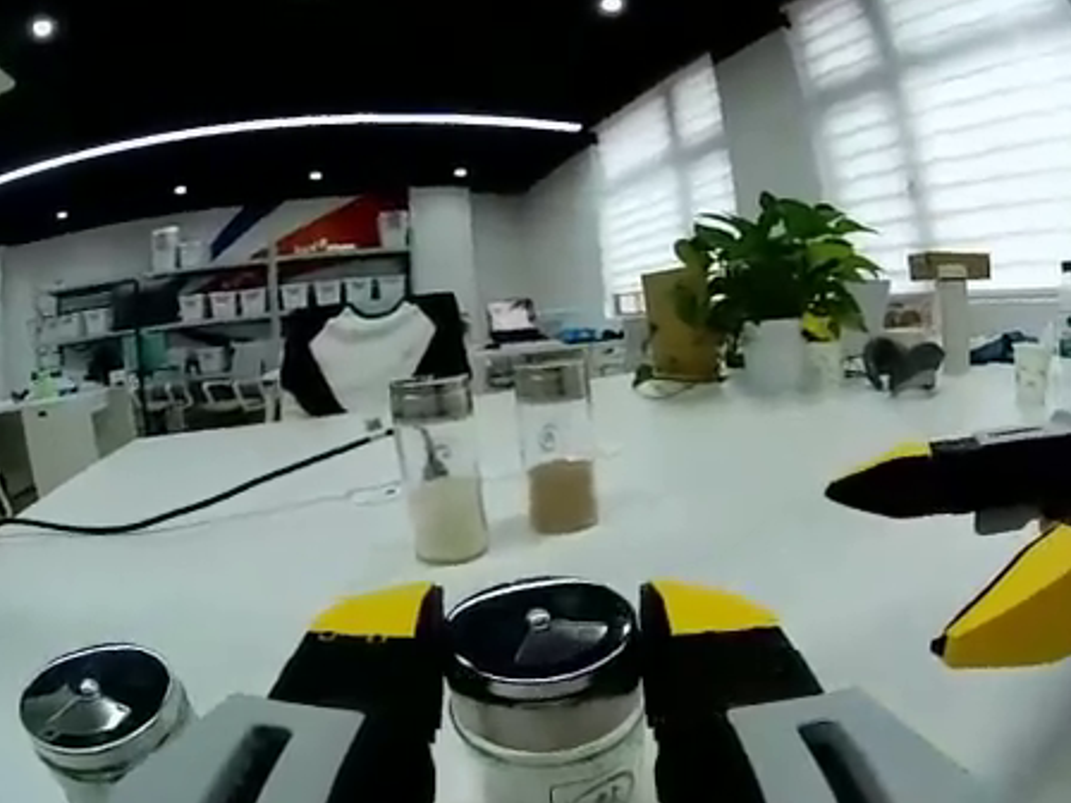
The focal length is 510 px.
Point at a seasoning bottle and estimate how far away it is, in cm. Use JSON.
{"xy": [431, 428], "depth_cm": 30.3}
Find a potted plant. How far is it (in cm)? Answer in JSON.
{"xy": [778, 268], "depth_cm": 79.1}
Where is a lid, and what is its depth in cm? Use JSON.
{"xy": [539, 639], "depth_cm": 9.6}
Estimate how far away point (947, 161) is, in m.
1.592
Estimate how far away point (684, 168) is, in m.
3.270
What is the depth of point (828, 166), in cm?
221.4
